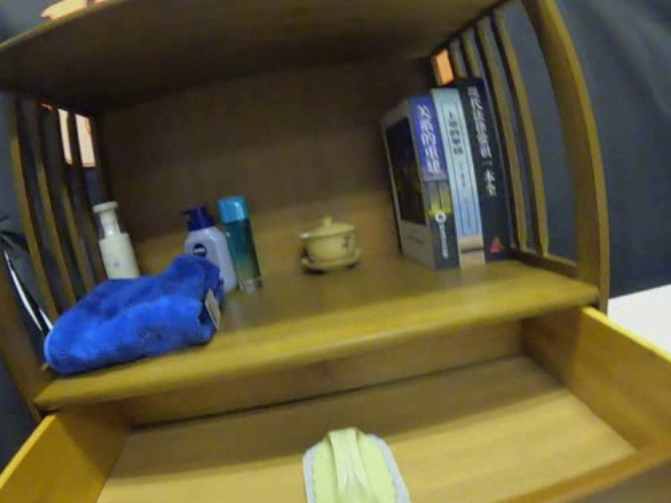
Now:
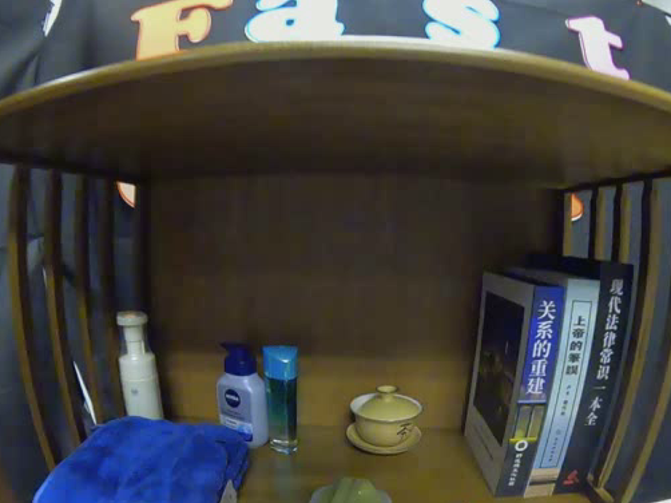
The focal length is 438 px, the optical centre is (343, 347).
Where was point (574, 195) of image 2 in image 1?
[437, 56]
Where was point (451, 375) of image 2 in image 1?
[377, 205]
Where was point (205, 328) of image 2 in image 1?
[166, 213]
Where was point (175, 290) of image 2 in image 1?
[136, 189]
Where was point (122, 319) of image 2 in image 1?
[97, 207]
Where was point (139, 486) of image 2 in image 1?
[136, 301]
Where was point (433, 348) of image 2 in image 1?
[357, 187]
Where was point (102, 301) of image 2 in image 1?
[80, 197]
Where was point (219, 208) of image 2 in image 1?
[159, 119]
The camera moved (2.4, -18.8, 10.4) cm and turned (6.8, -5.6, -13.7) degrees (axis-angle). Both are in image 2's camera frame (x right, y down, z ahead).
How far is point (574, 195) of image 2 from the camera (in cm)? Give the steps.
Same point in image 1: (437, 56)
Lens distortion: too large to triangulate
Depth by eye ≈ 46.7 cm
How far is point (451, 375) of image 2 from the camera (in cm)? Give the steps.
Same point in image 1: (377, 205)
Lens distortion: too large to triangulate
Depth by eye ≈ 57.5 cm
